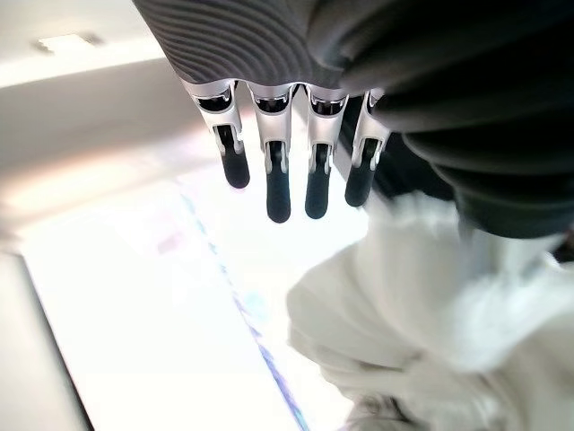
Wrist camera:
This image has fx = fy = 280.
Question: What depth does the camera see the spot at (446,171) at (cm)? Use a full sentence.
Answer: The camera depth at the spot at (446,171) is 8 cm.

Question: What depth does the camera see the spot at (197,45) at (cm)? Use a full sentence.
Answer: The camera depth at the spot at (197,45) is 7 cm.

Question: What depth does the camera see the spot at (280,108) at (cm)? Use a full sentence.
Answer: The camera depth at the spot at (280,108) is 12 cm.

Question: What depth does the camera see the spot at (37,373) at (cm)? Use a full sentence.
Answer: The camera depth at the spot at (37,373) is 151 cm.

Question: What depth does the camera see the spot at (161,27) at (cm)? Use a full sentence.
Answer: The camera depth at the spot at (161,27) is 7 cm.

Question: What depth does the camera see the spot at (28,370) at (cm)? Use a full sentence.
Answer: The camera depth at the spot at (28,370) is 146 cm.

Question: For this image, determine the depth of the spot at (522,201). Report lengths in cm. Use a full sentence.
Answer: By my estimate, the spot at (522,201) is 7 cm from the camera.

